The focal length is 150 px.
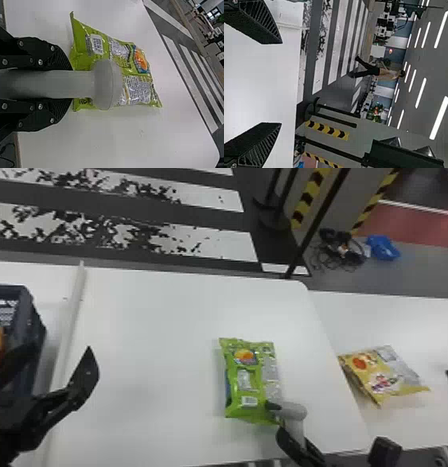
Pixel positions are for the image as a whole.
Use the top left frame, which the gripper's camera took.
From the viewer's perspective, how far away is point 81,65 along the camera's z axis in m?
0.265

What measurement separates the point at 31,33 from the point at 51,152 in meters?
0.194

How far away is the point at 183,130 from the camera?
1.437 ft

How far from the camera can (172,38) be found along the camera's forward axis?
150.09 inches

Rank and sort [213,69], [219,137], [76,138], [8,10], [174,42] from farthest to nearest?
1. [213,69]
2. [174,42]
3. [219,137]
4. [8,10]
5. [76,138]

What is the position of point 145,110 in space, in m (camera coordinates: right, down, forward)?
(0.079, 0.064, 0.358)

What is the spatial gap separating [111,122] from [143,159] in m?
0.093

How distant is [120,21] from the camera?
0.496m

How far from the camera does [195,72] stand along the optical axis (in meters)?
3.729

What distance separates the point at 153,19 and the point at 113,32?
3449 mm

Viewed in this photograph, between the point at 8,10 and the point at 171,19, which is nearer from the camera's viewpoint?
the point at 8,10

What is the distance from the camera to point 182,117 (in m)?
0.465

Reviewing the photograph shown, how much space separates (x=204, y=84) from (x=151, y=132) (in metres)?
4.167

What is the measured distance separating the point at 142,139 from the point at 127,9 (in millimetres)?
492

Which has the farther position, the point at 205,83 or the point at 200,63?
the point at 200,63

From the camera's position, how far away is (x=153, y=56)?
1.769 feet

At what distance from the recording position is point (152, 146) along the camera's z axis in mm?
317

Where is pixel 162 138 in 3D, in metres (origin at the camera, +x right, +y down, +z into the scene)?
(0.119, 0.129, 0.351)

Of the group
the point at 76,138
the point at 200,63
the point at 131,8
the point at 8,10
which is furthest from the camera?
the point at 200,63

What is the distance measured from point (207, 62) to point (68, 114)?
260.99 inches

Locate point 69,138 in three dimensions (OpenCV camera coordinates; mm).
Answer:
(-59, 76, 214)

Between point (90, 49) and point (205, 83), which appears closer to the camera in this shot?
point (90, 49)

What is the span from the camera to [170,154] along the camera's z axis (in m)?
0.344
